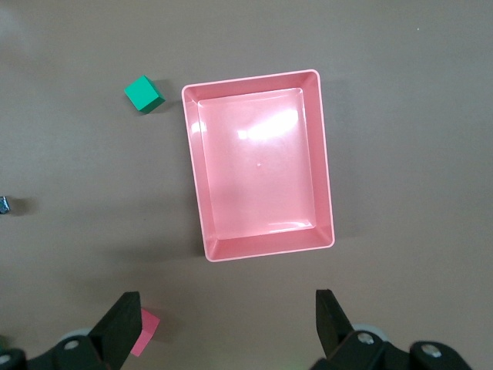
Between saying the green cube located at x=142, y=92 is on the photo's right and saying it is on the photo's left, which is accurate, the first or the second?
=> the second
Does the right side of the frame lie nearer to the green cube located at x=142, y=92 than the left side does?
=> no
